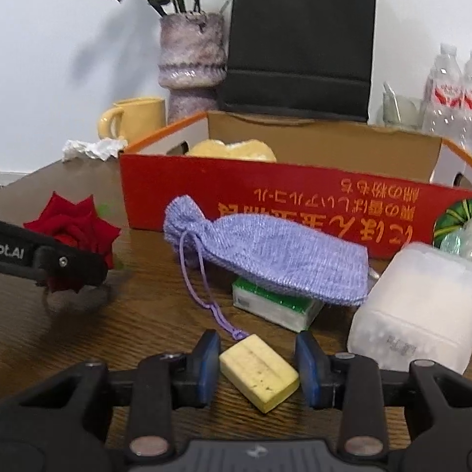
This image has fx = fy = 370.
Prompt: If this picture were projected onto a screen, which side would the translucent plastic container at <422, 309> be on for the audience in front: right or left?
Response: Right.

Prompt: Someone says the yellow sponge block at <266, 380> is nearer to the camera than the purple drawstring pouch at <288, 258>. Are they right?
Response: Yes.

Prompt: If the translucent plastic container at <422, 309> swapped spots with whatever lies at the centre of the frame, would the centre item head left or right?
Response: Right.

